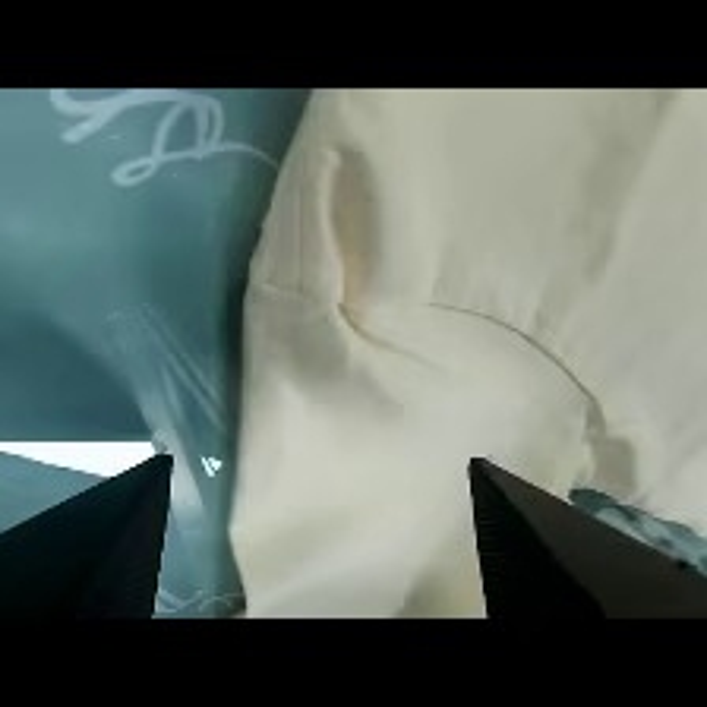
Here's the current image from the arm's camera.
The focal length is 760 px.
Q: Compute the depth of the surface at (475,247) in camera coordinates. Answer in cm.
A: 21.9 cm.
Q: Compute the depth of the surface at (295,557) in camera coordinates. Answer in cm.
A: 26.3 cm.
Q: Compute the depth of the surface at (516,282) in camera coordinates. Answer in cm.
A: 23.6 cm.
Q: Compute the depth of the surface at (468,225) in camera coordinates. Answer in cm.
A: 21.3 cm.
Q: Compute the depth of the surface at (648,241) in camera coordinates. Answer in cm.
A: 26.4 cm.
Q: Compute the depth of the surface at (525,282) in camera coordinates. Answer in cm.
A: 23.9 cm.
